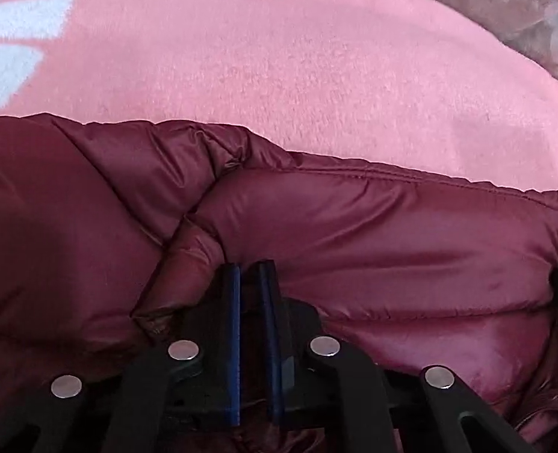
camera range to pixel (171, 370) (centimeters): 7.1
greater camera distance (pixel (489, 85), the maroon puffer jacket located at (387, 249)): pixel (489, 85)
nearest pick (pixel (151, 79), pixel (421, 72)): pixel (151, 79)
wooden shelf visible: no
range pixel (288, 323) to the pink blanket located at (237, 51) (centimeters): 11.1
